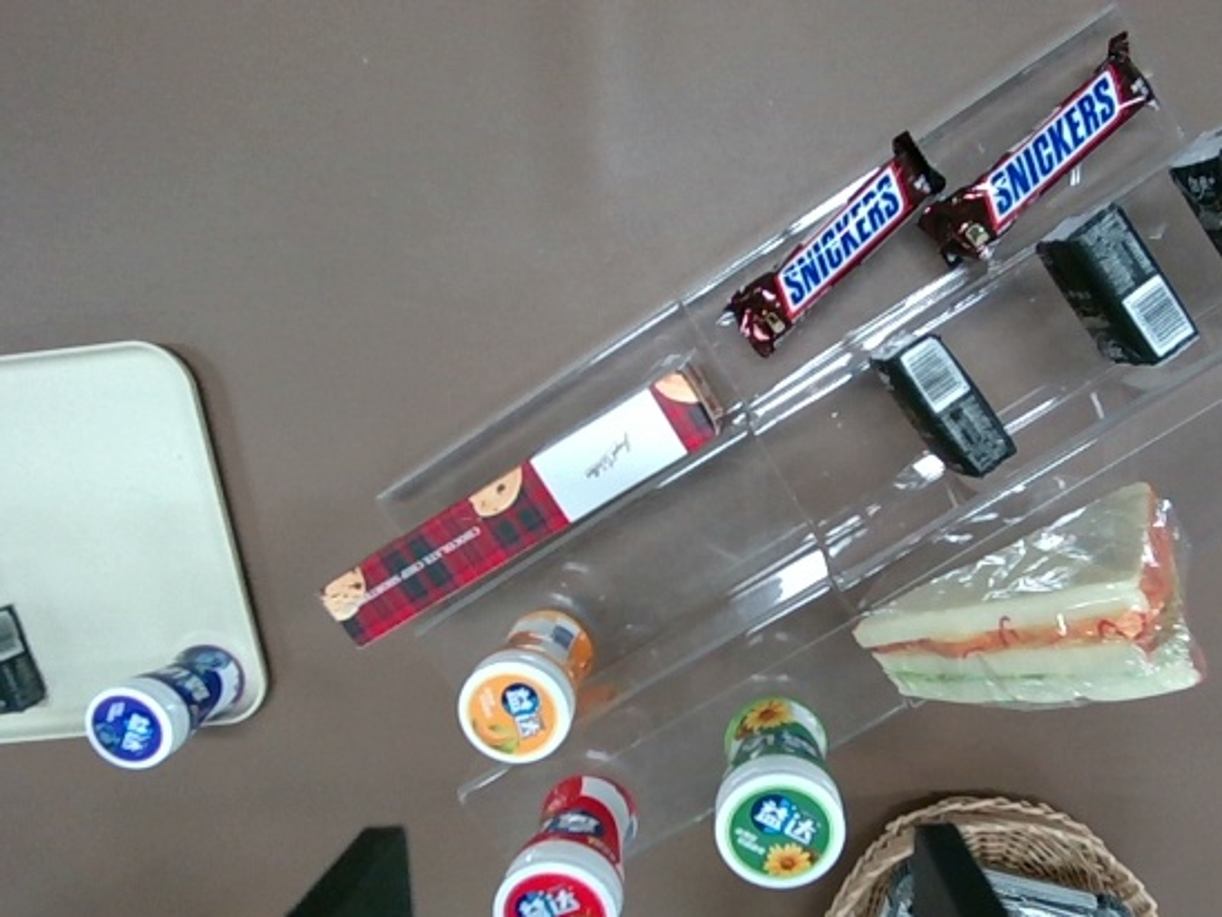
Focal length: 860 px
Excluding the object nearer the left edge of the view, which one remains, the sandwich at (1067,614) or the blue-lidded cup at (141,719)? the sandwich
For a narrow frame that holds only half the photo, right or left, which half should go in so the sandwich at (1067,614) is excluded? left
If the image were rotated by two quarter turns, would the blue-lidded cup at (141,719) sit on the left or right? right
If a cord tied at the lens exactly reached the sandwich at (1067,614), would it be too short for the blue-lidded cup at (141,719)? yes
